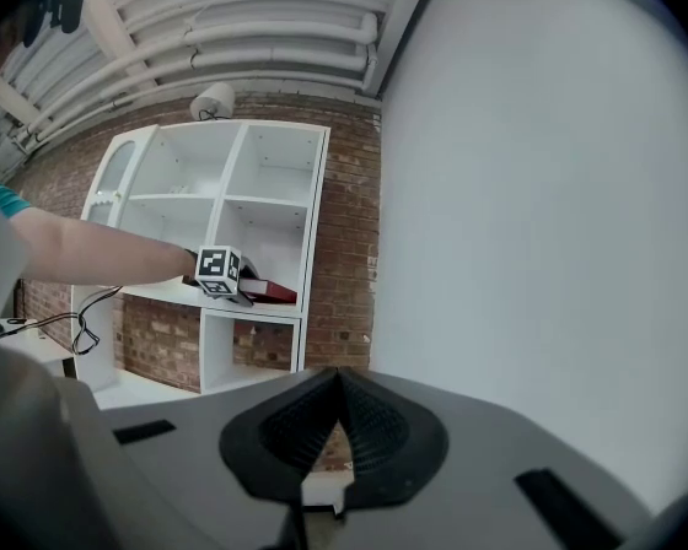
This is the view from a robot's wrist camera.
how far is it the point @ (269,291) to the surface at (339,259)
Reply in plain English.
Around 45.1 centimeters.
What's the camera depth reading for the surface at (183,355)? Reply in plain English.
About 65.6 centimeters.
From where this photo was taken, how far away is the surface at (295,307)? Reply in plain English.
It's roughly 48.9 centimeters from the lens.
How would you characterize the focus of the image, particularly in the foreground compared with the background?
The image is somewhat soft overall, and the foreground edges are blurred.
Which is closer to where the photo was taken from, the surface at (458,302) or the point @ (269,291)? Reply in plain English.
Pretty sure it's the surface at (458,302).
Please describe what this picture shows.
A wide-angle view over a dark gripper shows a person's arm extending a cube with black-and-white markers in front of a white shelving unit against a brick wall.
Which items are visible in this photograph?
Shelving unit, brick wall, pipes, arm, marker cube, red object, cables, gripper
